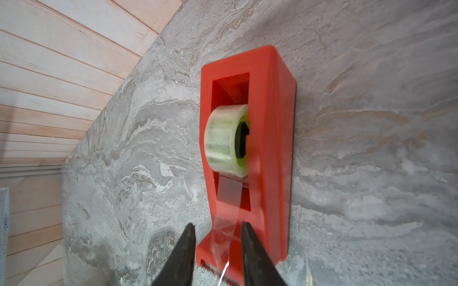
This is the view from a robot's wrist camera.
Query: Do the fingers need to come up or go down in the wrist cam's view to aim at the red tape dispenser at x=247, y=82?
Result: up
Query: If the gripper moves 3 cm in the direction it points, is it still short of the red tape dispenser at x=247, y=82, or not?
Result: yes
Query: In this wrist-cam shot, is the red tape dispenser at x=247, y=82 on the left or the right side of the fingers?
Result: right
